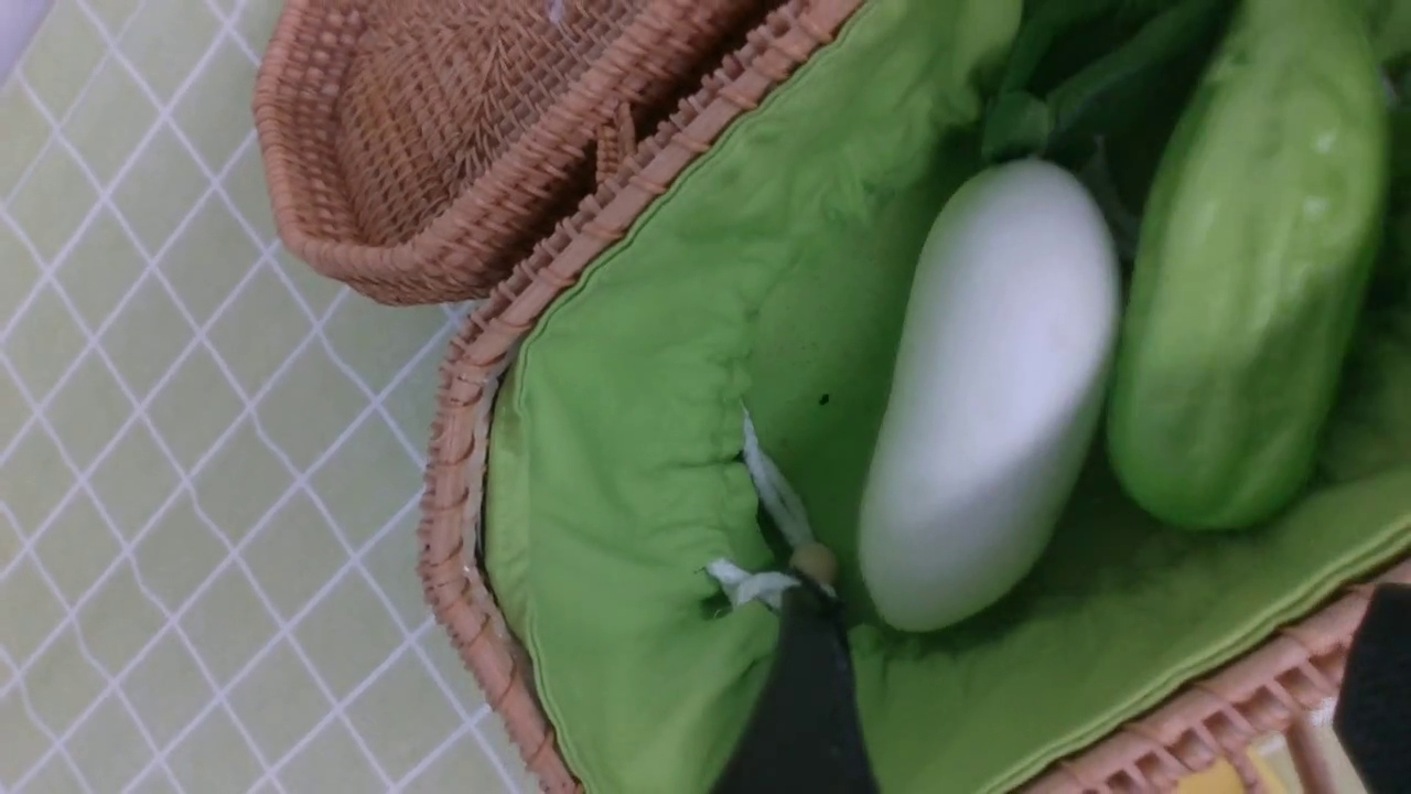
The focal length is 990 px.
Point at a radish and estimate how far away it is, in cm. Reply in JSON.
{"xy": [991, 397], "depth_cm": 24.1}
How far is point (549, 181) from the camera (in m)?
0.254
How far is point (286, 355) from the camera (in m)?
0.414
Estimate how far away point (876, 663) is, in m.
0.251
